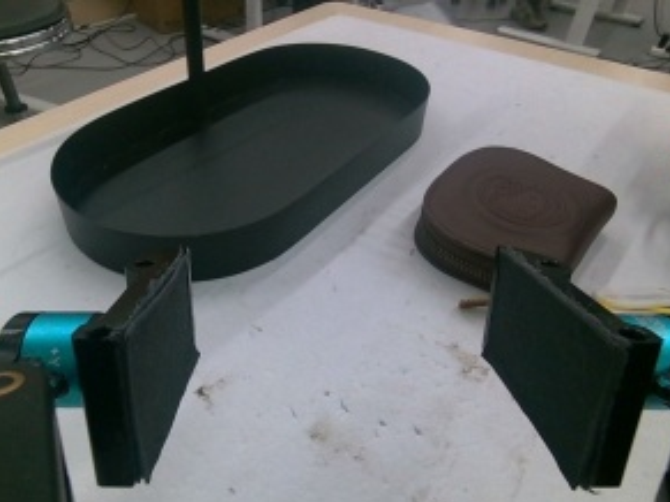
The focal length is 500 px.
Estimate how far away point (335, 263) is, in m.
0.267
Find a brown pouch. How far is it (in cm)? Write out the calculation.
Location: (505, 201)
Opposite edges: (429, 186), (582, 256)
Size in the image = sqrt((582 - 429)^2 + (256 - 186)^2) = 168 px
Real size ≈ 8.4 cm
Depth = focal length * real size / size in the image = 500 * 8.4 / 168 = 25.0 cm
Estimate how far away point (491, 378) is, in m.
0.213
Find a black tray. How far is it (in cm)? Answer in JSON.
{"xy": [210, 169], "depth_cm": 33.0}
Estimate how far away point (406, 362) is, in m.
0.218
